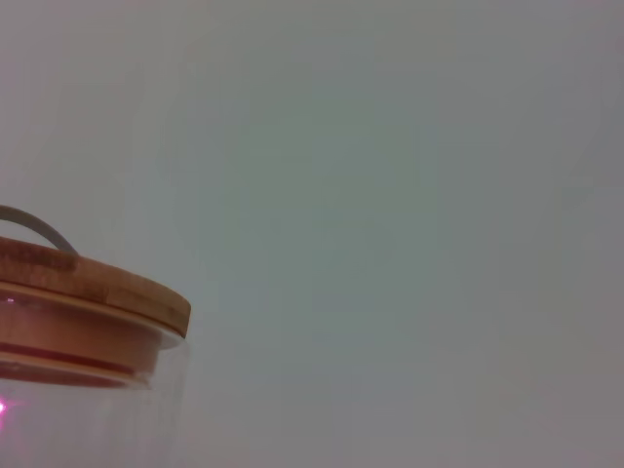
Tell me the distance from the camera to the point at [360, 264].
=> around 353 millimetres
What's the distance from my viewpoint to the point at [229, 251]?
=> around 363 millimetres
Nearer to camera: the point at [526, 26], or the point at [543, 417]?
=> the point at [543, 417]
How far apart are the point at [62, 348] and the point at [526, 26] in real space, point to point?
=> around 337 millimetres
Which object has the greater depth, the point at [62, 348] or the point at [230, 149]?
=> the point at [230, 149]
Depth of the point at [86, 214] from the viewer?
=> around 378 millimetres
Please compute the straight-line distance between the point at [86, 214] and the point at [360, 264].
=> around 177 millimetres
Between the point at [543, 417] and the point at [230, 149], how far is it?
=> around 242 millimetres
